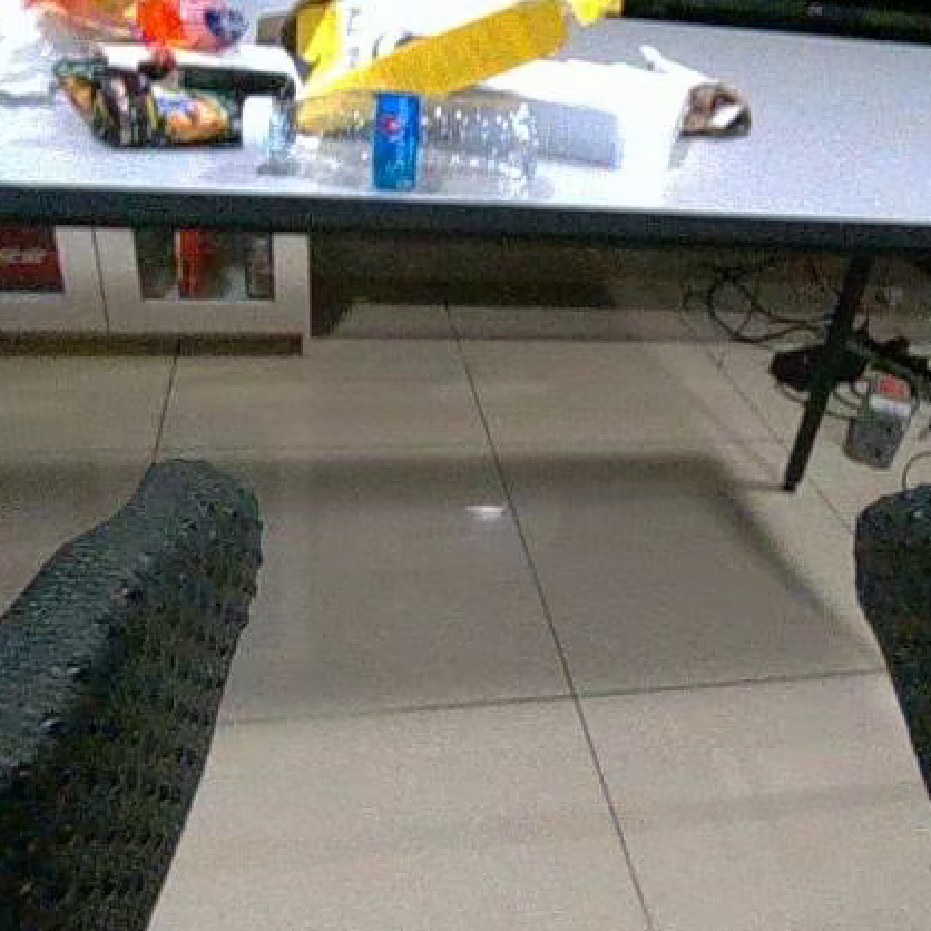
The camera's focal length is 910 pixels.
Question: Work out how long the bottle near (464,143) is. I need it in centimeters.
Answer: around 15.6 cm

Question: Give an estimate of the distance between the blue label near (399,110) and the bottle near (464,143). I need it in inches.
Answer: around 1.7 in

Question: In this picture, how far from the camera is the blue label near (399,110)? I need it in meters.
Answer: around 0.458 m

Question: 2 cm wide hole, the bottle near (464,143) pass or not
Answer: no

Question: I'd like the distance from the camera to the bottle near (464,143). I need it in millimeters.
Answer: around 485 mm

